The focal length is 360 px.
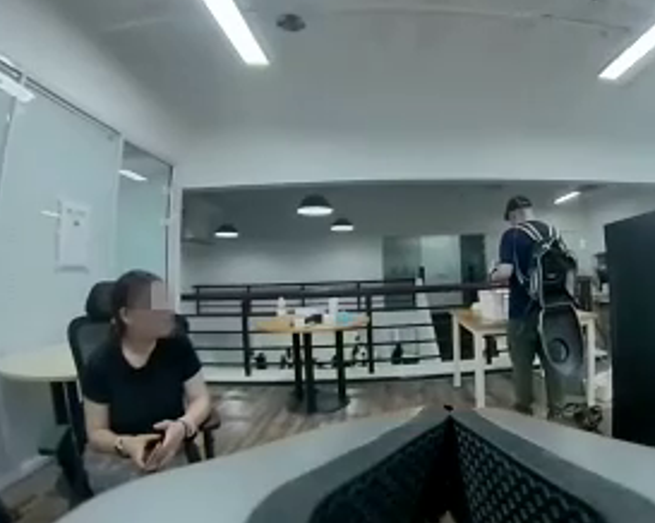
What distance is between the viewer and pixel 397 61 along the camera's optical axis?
12.180ft

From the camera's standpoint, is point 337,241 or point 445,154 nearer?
point 445,154

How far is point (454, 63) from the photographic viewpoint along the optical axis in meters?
3.61

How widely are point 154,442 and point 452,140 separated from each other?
3.73m

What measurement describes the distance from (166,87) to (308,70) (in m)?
1.52

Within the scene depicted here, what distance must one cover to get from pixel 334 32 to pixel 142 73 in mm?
1929

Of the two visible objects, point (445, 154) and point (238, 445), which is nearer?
point (238, 445)

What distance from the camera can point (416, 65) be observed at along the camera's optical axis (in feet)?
12.10

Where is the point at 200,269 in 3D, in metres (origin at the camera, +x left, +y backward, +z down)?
(2.306, -6.802, 0.162)

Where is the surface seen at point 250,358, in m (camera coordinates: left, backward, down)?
(0.890, -4.240, 1.096)

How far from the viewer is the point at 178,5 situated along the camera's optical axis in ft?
9.13

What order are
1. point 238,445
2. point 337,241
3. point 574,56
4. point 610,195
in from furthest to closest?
point 337,241 > point 610,195 > point 574,56 > point 238,445

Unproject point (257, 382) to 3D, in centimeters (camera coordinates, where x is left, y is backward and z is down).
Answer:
(76.5, -392.8, 127.5)

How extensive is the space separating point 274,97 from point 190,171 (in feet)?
4.05

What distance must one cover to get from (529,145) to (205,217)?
5.47 meters

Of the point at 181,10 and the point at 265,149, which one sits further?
the point at 265,149

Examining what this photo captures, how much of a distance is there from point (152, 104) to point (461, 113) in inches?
127.74

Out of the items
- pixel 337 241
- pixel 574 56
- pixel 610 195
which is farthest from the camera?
pixel 337 241

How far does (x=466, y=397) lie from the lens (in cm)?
290.8

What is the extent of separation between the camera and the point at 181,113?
13.192 feet

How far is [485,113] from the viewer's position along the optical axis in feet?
11.87

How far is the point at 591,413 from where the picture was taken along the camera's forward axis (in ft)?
2.28

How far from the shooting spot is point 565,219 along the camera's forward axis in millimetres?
5146
